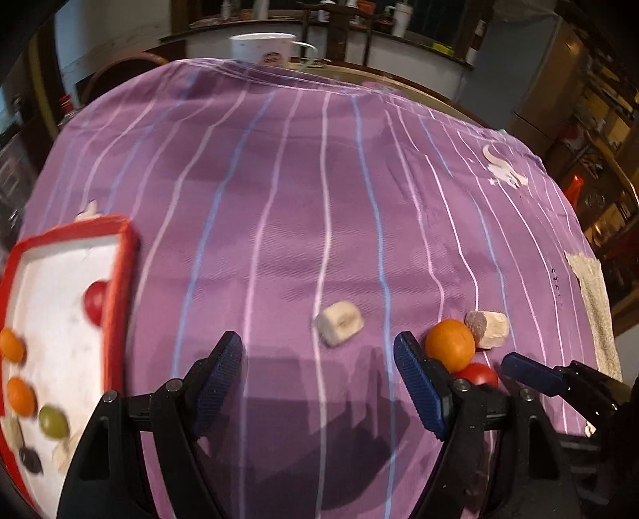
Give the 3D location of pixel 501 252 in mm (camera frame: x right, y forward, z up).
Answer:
(190, 202, 17)

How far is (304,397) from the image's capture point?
0.407 feet

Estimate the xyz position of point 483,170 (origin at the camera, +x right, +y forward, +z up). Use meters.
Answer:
(0.240, 0.277, 0.143)

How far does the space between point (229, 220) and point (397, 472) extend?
207mm

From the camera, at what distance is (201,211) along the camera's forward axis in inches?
6.82

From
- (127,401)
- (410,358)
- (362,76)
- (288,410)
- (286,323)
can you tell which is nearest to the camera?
(127,401)

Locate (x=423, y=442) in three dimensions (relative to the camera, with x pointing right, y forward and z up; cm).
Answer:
(6.6, 11.4, -10.8)

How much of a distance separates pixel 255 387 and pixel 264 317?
0.138 feet

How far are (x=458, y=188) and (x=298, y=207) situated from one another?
7.27 inches

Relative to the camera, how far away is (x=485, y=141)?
35.2cm

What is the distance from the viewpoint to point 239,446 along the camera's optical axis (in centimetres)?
10.4

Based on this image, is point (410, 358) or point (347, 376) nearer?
point (410, 358)

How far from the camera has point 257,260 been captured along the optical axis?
0.16m

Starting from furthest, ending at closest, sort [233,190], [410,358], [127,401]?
[233,190], [410,358], [127,401]

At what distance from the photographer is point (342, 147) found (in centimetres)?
24.4

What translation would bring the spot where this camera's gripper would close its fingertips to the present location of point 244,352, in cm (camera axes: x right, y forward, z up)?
(-4.2, 0.1, -1.4)

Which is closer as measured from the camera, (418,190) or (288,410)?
(288,410)

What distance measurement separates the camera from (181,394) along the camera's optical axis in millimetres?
68

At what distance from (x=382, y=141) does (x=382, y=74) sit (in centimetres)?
62.3

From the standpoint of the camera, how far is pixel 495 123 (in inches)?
39.02

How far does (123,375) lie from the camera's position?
0.348ft

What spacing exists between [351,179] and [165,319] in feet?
0.63

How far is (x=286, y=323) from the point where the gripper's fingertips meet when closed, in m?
0.02

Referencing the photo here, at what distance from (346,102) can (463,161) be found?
0.624 feet

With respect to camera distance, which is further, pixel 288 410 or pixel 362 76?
pixel 362 76

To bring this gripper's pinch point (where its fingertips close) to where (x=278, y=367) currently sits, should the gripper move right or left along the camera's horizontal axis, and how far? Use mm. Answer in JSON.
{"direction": "left", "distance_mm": 22}

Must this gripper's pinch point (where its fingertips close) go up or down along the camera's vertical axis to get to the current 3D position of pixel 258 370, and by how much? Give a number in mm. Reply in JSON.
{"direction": "down", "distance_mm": 23}
